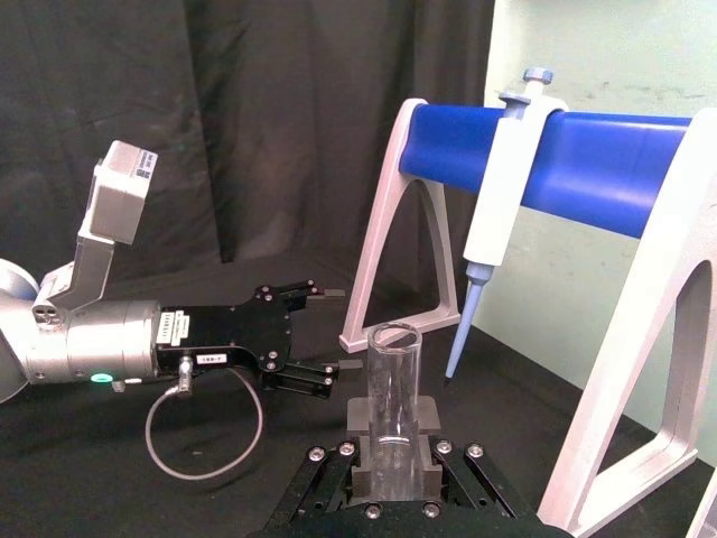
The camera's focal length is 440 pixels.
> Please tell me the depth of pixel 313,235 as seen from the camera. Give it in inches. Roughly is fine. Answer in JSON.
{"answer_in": 33}
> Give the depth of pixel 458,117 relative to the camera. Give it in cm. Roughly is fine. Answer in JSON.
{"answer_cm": 38}
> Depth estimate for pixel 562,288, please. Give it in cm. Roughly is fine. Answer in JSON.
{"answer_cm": 79}
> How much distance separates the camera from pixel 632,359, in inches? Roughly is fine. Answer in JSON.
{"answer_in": 10}
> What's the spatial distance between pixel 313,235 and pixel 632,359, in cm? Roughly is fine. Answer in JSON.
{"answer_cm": 65}
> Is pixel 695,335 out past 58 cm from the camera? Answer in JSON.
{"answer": false}
